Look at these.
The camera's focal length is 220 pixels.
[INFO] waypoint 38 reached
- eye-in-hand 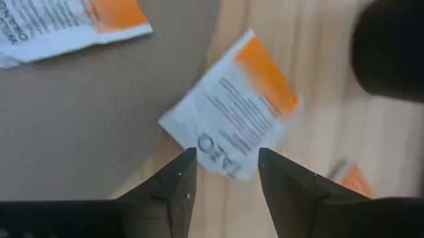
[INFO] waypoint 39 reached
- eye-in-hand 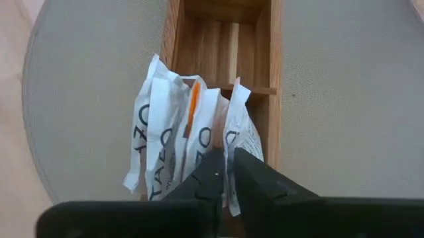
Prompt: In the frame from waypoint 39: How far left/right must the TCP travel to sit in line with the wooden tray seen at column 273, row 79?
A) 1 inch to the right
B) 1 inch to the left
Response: A

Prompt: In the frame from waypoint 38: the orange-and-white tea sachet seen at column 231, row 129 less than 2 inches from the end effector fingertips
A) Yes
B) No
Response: A

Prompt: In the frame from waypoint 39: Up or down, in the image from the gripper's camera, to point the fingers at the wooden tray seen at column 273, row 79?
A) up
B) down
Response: A

